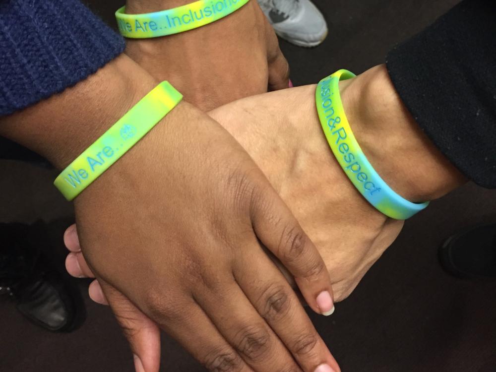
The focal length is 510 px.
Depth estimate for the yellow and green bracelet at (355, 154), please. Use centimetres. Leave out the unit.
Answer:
20.3
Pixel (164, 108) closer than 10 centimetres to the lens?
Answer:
No
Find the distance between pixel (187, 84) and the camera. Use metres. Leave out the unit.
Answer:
0.252
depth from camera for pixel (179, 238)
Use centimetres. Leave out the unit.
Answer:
19.9
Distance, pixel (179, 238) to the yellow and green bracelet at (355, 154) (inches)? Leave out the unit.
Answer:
3.0
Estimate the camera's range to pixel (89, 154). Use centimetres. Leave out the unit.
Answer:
18.9
